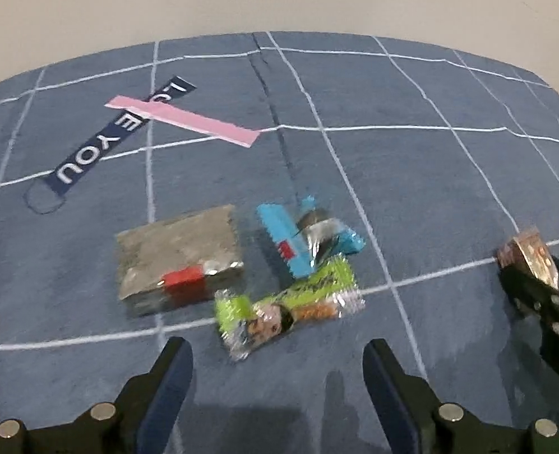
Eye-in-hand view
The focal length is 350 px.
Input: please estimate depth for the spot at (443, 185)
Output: Roughly 23 cm.
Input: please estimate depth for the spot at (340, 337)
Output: Roughly 16 cm.
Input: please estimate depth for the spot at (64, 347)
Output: Roughly 14 cm.
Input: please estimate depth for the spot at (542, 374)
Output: Roughly 16 cm.
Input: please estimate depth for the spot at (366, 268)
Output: Roughly 19 cm.
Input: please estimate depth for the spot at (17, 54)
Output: Roughly 26 cm.
